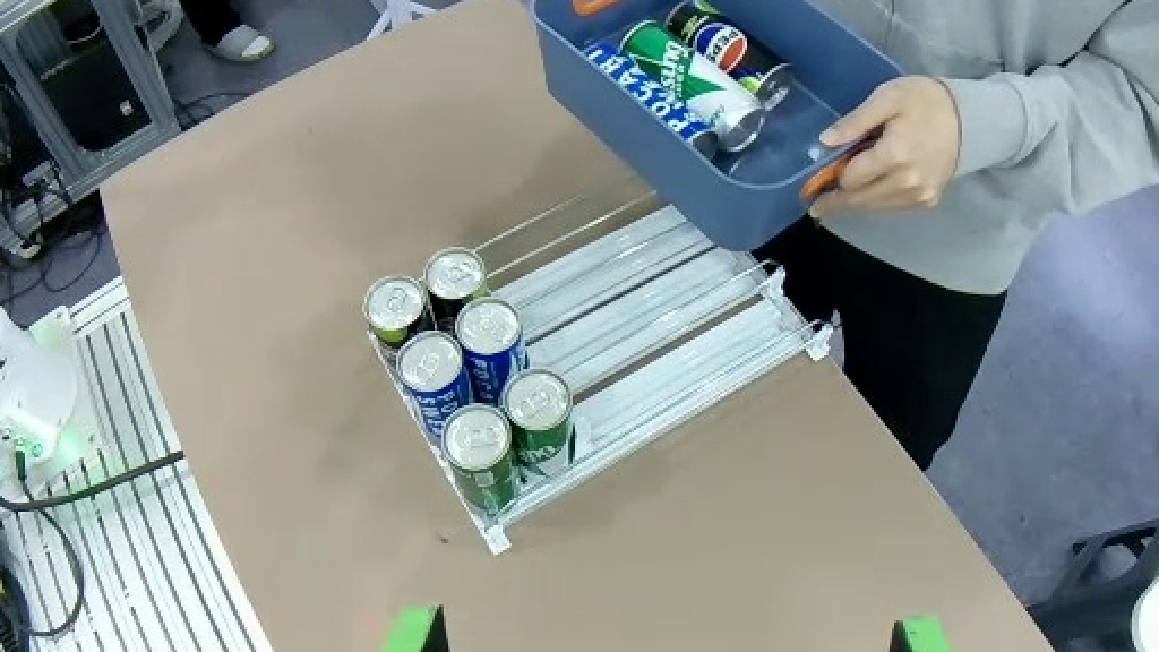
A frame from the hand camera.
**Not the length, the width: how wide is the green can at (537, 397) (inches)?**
My estimate is 1.7 inches.

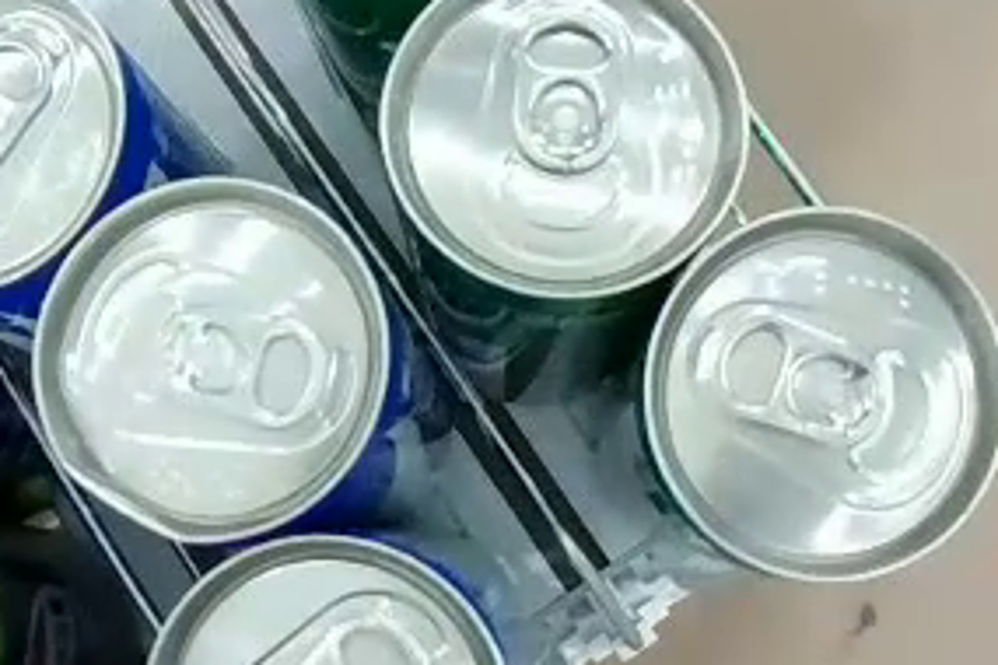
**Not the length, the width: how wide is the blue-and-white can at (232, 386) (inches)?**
My estimate is 2.1 inches.

